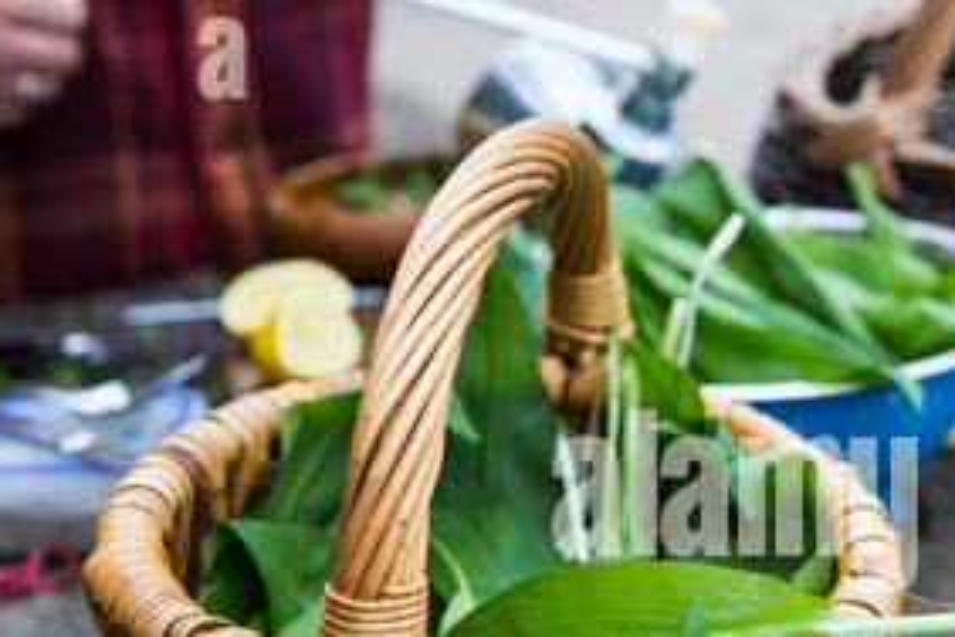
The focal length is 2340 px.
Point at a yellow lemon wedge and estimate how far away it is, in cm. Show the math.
Location: (272, 289)
Opposite edges: (221, 310), (347, 279)
Size in the image = √((347 − 221)² + (310 − 279)²) = 130 px
Physical size ≈ 5.8 cm
Distance from the camera = focal length × physical size ÷ size in the image = 2340 × 5.8 ÷ 130 = 104.4 cm
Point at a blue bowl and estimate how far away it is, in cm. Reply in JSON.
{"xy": [939, 377], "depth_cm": 92.4}
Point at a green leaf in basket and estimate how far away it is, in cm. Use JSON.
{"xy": [655, 628], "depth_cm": 70.4}
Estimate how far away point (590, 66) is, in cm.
128.1
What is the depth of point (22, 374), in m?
1.065
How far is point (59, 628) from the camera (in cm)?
92.0
